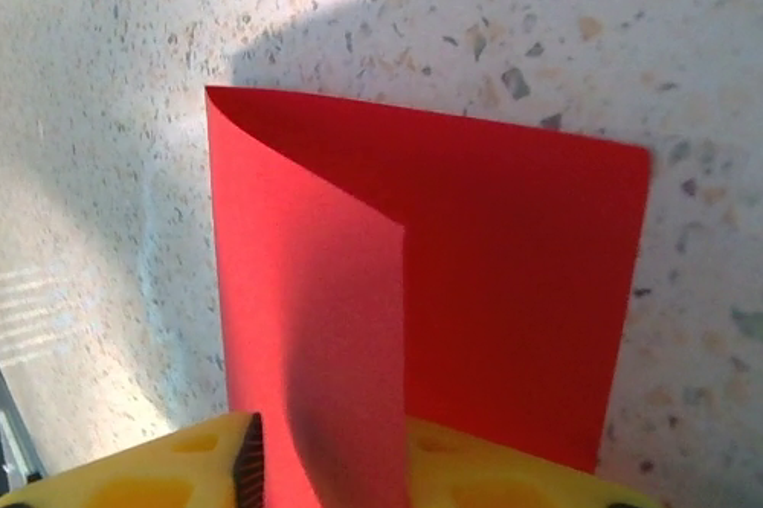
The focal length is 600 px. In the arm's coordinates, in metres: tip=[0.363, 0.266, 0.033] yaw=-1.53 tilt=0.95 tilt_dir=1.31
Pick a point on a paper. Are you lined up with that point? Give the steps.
Paper: pixel (504, 275)
Going straight down, the gripper lands at: (316, 441)
Offset right in the image ≈ 0.022 m
Offset up in the image ≈ 0.030 m
Image right, in the arm's axes = (cos(yaw), sin(yaw)) = (cos(-1.53), sin(-1.53)) = (0.041, -0.999)
Image up, in the arm's axes = (-sin(yaw), cos(yaw)) = (0.999, 0.041)
Move = offset right * image right + offset up * image up = 0.022 * (0.041, -0.999) + 0.030 * (0.999, 0.041) = (0.031, -0.021) m
Target = tip + move = (0.363, 0.266) + (0.031, -0.021) = (0.394, 0.245) m
Length of the move = sqrt(0.031^2 + (-0.021)^2) = 0.037 m
Lined up (within 0.02 m)? 0.037 >= 0.02, so no
